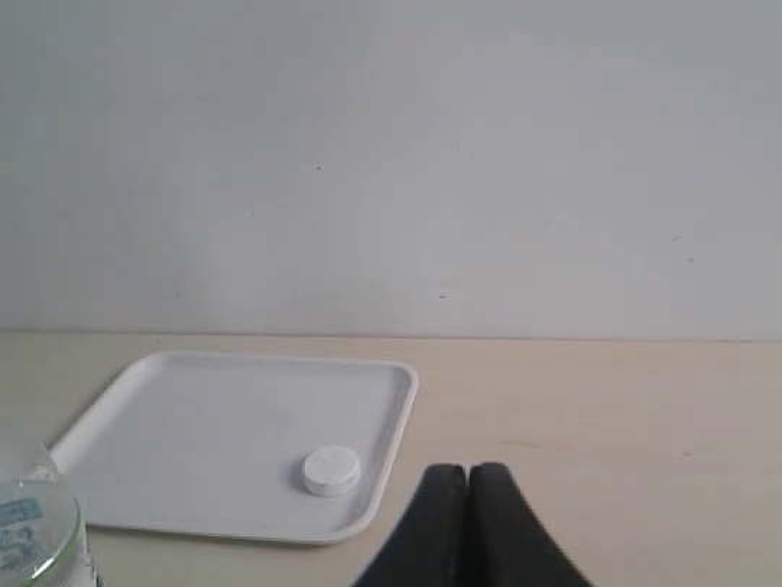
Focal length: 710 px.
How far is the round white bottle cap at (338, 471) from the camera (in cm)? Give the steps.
Real size ≈ 3.9 cm
Edge pixels: (304, 471), (359, 471)
Size in pixels = 359 − 304 = 55 px
Distance from the camera = focal length × real size ÷ size in pixels = 710 × 3.9 ÷ 55 = 50.3 cm
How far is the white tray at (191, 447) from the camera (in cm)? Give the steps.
Real size ≈ 26.2 cm
Edge pixels: (62, 438), (394, 454)
Size in pixels = √((394 − 62)² + (454 − 438)²) = 332 px
Distance from the camera = focal length × real size ÷ size in pixels = 710 × 26.2 ÷ 332 = 56.0 cm
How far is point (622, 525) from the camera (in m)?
0.463
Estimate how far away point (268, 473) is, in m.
0.521
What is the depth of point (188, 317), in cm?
68.9
